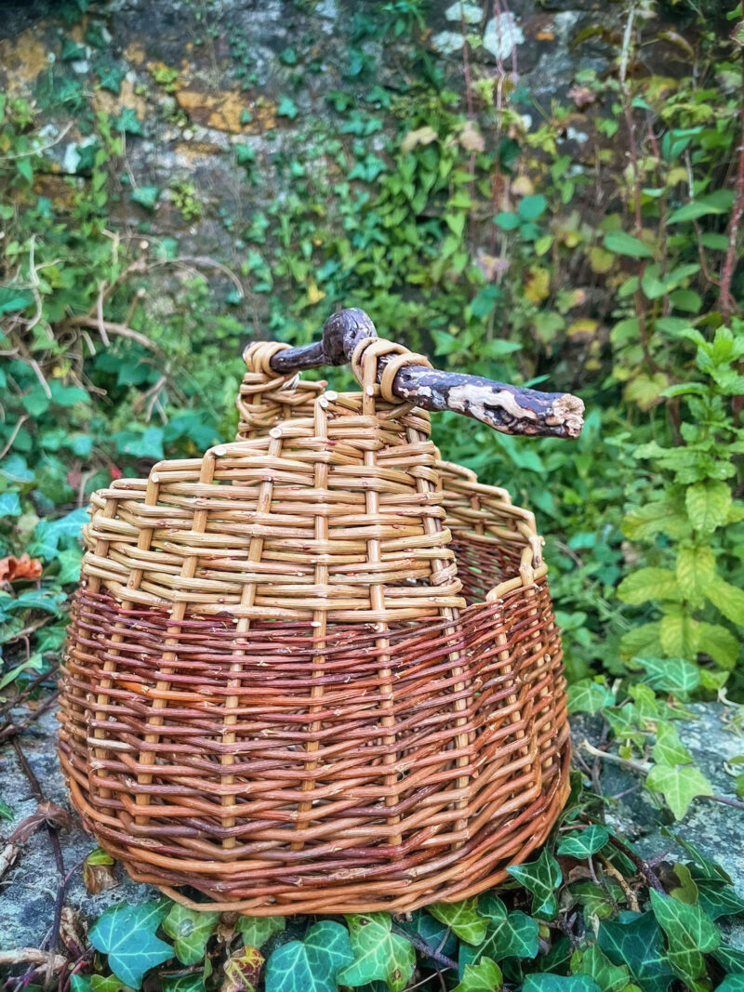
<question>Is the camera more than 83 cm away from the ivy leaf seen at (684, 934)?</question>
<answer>No</answer>
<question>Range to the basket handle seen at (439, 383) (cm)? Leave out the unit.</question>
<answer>49.4</answer>
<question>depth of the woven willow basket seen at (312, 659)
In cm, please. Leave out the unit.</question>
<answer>48.2</answer>
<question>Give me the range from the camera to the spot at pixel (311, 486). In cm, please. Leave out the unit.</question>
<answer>50.0</answer>
